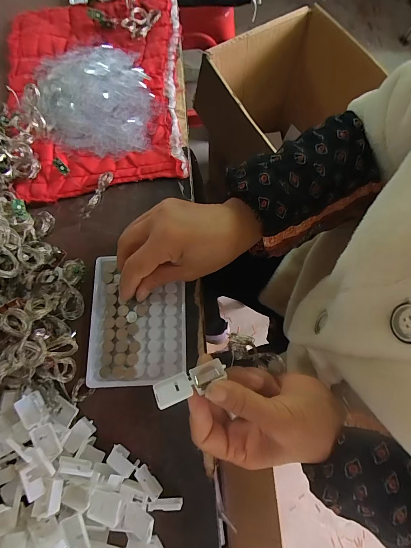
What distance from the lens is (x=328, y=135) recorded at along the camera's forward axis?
28.9 centimetres

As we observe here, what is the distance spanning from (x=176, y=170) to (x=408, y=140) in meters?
0.228

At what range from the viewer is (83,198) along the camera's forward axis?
341 mm

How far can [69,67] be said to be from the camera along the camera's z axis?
1.192 feet

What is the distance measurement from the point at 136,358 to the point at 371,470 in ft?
0.681

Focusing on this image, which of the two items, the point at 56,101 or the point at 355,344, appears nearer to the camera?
the point at 355,344

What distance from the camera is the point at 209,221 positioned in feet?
0.833

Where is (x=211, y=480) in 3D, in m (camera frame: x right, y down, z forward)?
(0.005, 0.184, 0.259)

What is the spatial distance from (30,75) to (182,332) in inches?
15.51

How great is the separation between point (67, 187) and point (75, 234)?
0.194 feet

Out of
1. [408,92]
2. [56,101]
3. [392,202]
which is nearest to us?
[392,202]

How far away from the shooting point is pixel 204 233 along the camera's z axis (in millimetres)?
248

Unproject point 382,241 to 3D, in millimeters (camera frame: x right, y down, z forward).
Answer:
(114, -21, 188)

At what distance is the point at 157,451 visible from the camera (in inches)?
10.54

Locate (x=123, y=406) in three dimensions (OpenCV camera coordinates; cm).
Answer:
(-8.0, 12.9, 28.3)

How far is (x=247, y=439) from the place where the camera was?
229 millimetres

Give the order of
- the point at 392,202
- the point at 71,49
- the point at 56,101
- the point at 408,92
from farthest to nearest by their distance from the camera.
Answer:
1. the point at 71,49
2. the point at 56,101
3. the point at 408,92
4. the point at 392,202

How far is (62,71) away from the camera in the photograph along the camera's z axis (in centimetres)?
36.5

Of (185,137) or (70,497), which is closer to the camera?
(70,497)

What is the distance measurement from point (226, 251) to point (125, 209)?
14.8 centimetres

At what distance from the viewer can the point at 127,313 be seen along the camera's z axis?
0.949 feet

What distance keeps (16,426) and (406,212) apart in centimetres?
33.8
